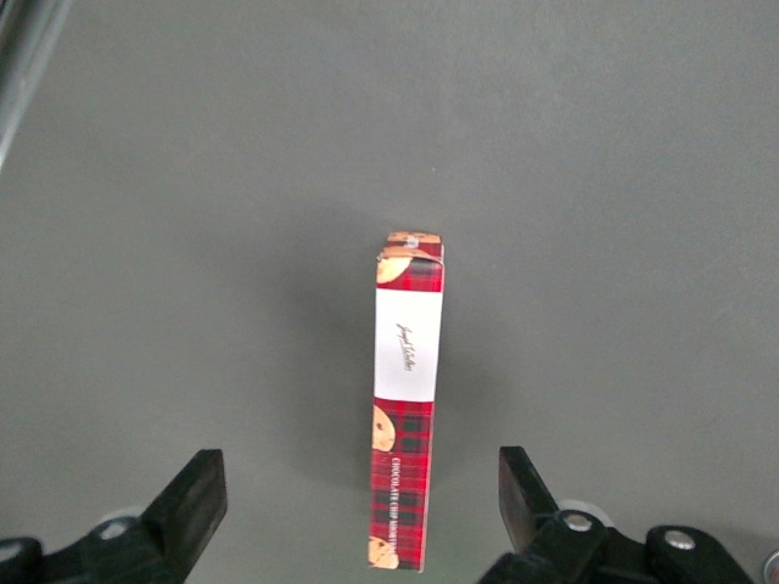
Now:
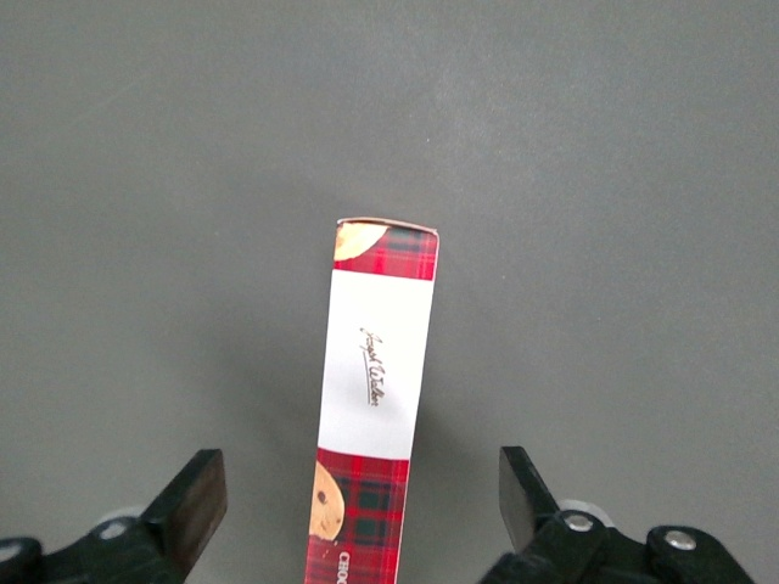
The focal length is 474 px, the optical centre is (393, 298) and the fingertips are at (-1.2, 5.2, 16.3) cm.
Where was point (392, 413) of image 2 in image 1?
[421, 375]
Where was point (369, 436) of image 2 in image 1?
[407, 388]
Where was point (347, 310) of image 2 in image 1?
[387, 313]
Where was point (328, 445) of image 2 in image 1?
[381, 395]
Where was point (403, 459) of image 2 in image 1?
[429, 401]
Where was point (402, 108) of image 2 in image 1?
[414, 147]
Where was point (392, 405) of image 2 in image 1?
[420, 371]
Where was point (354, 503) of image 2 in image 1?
[400, 428]
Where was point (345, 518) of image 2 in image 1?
[395, 438]
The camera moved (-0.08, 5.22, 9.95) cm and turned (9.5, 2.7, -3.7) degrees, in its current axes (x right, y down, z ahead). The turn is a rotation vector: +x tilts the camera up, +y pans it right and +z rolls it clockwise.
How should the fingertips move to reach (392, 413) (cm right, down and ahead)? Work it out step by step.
Match in image 1: (421, 375)
Lens distortion: small
Without the rotation = (421, 375) rotated by (-9.5, -2.7, 3.7) degrees = (391, 459)
Parallax in y = 459 − 413 = 46 px
Pixels from centre = 459 − 298 = 161 px
Depth = (focal length × move down − pixels from centre × move ahead) / parallax = (474 × 5.22 − 161 × 9.95) / 46 = (2474.28 − 1601.95) / 46 = 872.33 / 46 = 19.0 cm
Right of the camera = (x − centre x) × depth / focal length = (392 − 393) × 19.0 / 474 = 0.0 cm
Down from the camera = (y − centre y) × depth / focal length = (413 − 298) × 19.0 / 474 = 4.6 cm
Offset = (right, down, depth) − fingertips = (0.0, 4.6, 19.0) − (-1.2, 5.2, 16.3) = (1.2, -0.6, 2.7) cm
Between the fingers? no
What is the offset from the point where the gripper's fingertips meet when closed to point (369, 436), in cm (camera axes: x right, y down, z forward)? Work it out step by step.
Match in image 1: (407, 388)
Lens distortion: small
Without the rotation = (407, 388) rotated by (-9.5, -2.7, 3.7) degrees = (376, 473)
Parallax in y = 473 − 436 = 37 px
Pixels from centre = 473 − 298 = 175 px
Depth = (focal length × move down − pixels from centre × move ahead) / parallax = (474 × 5.22 − 175 × 9.95) / 37 = (2474.28 − 1741.25) / 37 = 733.03 / 37 = 19.8 cm
Right of the camera = (x − centre x) × depth / focal length = (369 − 393) × 19.8 / 474 = -1.0 cm
Down from the camera = (y − centre y) × depth / focal length = (436 − 298) × 19.8 / 474 = 5.8 cm
Offset = (right, down, depth) − fingertips = (-1.0, 5.8, 19.8) − (-1.2, 5.2, 16.3) = (0.2, 0.6, 3.5) cm
Between the fingers? no
